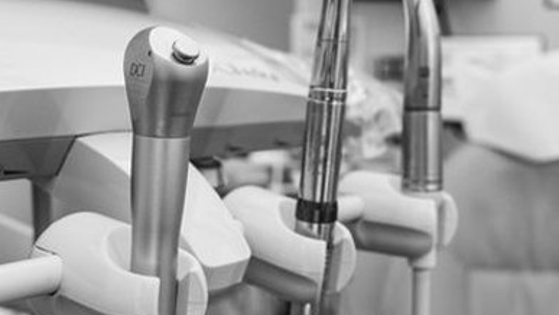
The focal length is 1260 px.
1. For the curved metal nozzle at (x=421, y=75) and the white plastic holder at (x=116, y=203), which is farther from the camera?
the curved metal nozzle
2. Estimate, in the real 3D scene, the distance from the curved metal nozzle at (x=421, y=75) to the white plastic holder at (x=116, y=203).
0.168 meters
